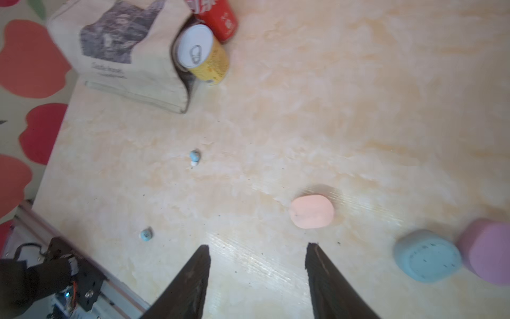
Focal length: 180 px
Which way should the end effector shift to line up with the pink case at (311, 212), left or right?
Right.

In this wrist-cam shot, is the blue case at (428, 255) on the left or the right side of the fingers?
Right.

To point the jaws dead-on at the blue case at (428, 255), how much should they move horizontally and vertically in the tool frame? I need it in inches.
Right: 7.7 inches, down: 3.9 inches.

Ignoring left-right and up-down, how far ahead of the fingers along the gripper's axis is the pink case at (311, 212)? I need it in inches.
Around 5.4 inches.

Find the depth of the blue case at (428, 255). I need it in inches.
Around 8.0 inches.

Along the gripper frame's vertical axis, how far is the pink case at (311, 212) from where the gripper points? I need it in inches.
Down: 4.0 inches.

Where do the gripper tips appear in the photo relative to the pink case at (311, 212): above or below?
Below.

